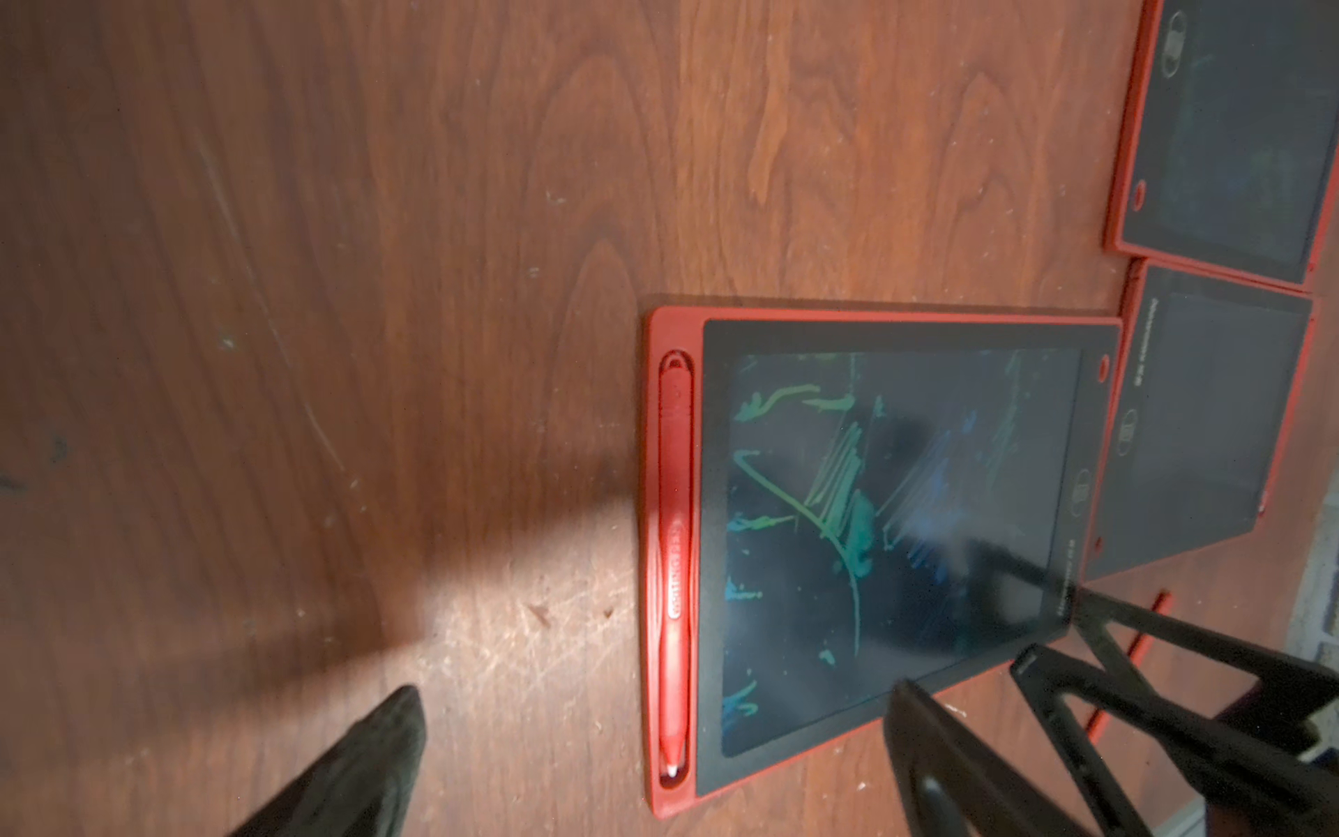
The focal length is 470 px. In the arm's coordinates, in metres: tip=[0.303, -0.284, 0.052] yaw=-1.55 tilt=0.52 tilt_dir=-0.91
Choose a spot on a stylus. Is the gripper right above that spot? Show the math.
Stylus: pixel (674, 565)
Going straight down, the gripper lands at: (605, 607)
Offset right in the image ≈ 0.018 m
Offset up in the image ≈ 0.010 m
Image right, in the arm's axes = (cos(yaw), sin(yaw)) = (cos(-1.55), sin(-1.55)) = (0.021, -1.000)
Image up, in the arm's axes = (-sin(yaw), cos(yaw)) = (1.000, 0.021)
Move = offset right * image right + offset up * image up = 0.018 * (0.021, -1.000) + 0.010 * (1.000, 0.021) = (0.010, -0.018) m
Goal = tip + move = (0.303, -0.284) + (0.010, -0.018) = (0.313, -0.302) m
Length of the move = sqrt(0.010^2 + (-0.018)^2) = 0.021 m
Lined up (within 0.02 m)? 0.021 >= 0.02, so no
